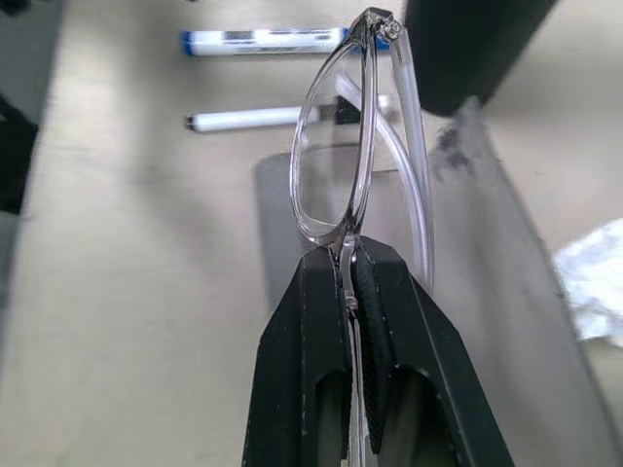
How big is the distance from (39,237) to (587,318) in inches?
10.17

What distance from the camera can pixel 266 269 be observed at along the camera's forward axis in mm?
177

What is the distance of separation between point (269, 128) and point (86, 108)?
0.111m

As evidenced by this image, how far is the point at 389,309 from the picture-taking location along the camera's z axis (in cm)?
6.6

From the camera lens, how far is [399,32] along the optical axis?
0.346ft

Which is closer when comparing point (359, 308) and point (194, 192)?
point (359, 308)

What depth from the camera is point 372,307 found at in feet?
0.229

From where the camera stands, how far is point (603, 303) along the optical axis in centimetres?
16.6

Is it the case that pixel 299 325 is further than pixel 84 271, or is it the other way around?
pixel 84 271

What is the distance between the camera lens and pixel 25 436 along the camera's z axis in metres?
0.154

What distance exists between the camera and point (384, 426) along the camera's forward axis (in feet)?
0.207

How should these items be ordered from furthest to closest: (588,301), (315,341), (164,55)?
(164,55) → (588,301) → (315,341)

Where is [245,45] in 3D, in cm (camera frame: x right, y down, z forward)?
(-3.5, -11.5, 23.3)

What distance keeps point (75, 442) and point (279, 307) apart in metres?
0.137

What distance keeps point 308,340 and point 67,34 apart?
28.6 cm

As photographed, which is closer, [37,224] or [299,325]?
[299,325]

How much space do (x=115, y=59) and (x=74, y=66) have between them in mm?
26

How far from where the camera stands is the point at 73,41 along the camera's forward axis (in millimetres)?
248

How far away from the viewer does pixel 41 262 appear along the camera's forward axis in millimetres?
185

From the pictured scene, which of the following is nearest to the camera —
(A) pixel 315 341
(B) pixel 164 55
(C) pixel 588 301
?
(A) pixel 315 341

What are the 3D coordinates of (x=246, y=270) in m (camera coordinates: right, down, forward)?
(-0.026, 0.017, 0.178)

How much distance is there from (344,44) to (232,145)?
0.334ft

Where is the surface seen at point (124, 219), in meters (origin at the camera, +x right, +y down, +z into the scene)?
(-0.090, -0.007, 0.193)
